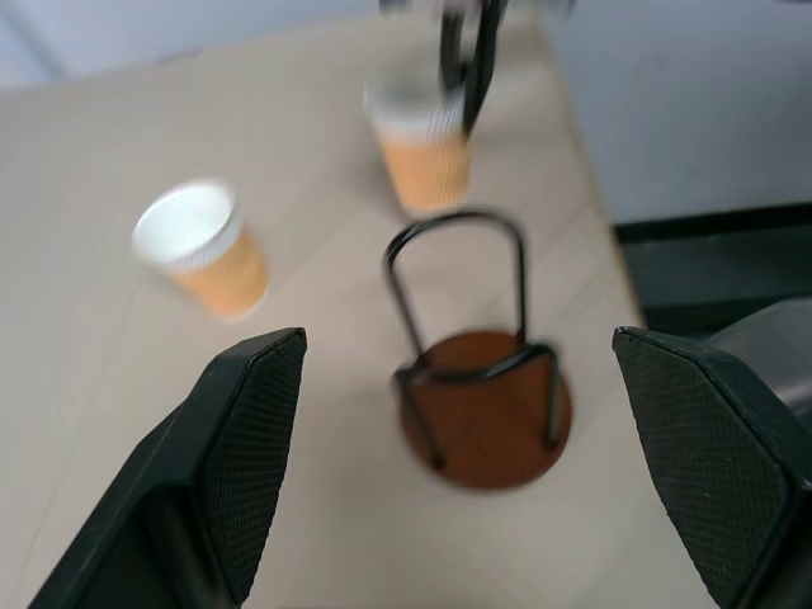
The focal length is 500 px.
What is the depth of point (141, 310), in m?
0.411
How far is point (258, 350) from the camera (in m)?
0.081
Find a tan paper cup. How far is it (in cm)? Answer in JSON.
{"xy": [201, 259], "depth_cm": 33.2}
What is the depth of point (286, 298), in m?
0.390
